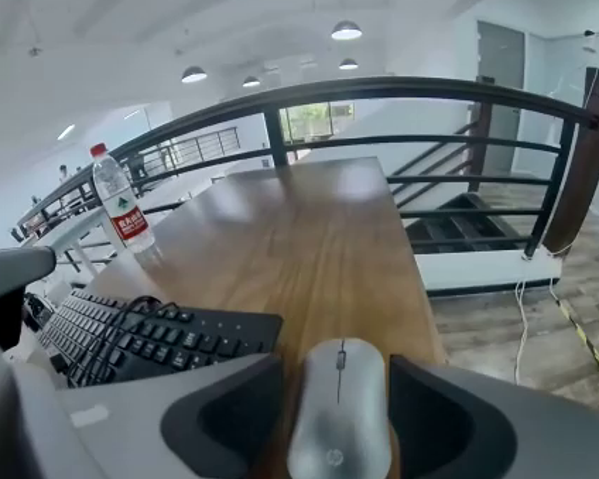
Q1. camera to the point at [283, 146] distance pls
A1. Roughly 884 mm

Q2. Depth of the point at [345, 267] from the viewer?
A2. Roughly 248 mm

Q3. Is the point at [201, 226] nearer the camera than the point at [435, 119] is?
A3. Yes

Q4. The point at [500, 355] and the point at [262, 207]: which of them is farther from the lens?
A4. The point at [500, 355]

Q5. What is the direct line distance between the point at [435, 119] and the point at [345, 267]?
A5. Roughly 2400 mm

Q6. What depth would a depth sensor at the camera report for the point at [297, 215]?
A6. Roughly 403 mm

